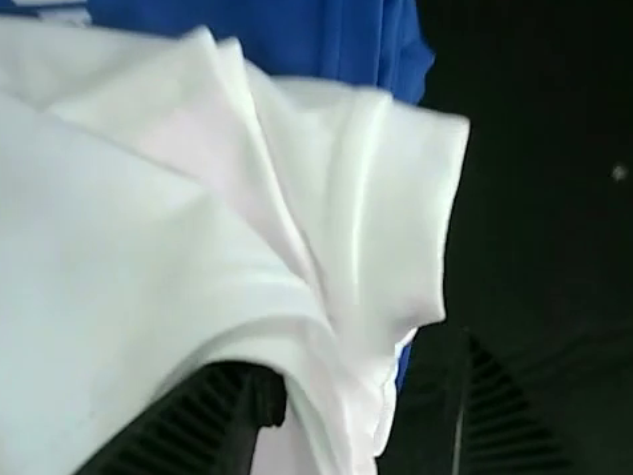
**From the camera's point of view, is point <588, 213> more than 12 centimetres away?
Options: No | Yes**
Yes

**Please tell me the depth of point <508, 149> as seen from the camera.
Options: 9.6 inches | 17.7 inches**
9.6 inches

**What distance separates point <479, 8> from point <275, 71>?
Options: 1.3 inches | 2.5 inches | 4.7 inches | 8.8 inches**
4.7 inches

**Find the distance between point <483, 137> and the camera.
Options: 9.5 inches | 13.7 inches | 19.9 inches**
9.5 inches

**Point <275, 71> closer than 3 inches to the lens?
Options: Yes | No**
No

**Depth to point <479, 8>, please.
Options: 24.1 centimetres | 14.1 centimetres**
24.1 centimetres

